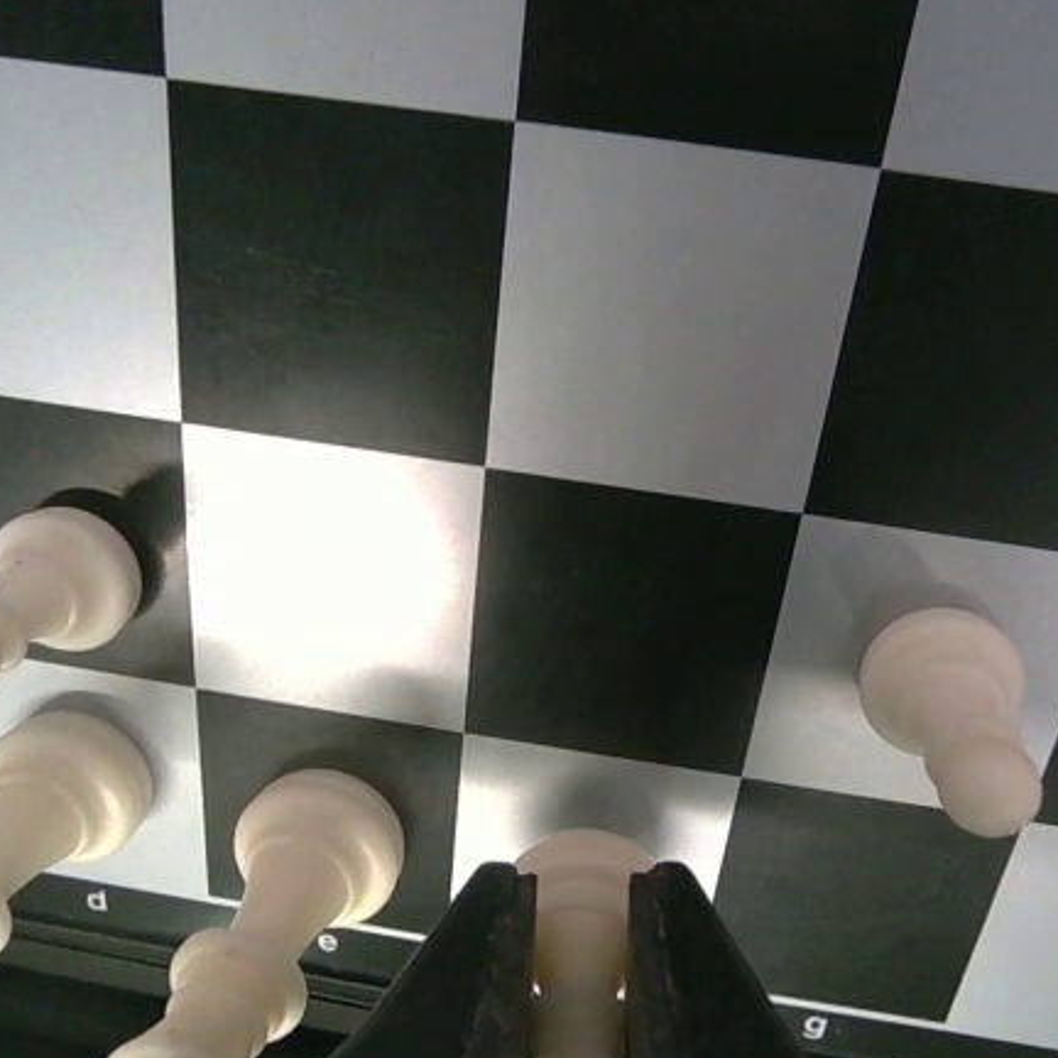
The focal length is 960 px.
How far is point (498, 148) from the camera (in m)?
0.08
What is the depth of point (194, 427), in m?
0.10
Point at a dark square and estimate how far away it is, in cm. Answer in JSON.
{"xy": [1027, 334], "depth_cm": 8.5}
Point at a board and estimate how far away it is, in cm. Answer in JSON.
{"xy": [537, 358], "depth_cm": 9.1}
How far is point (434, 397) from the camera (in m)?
0.09
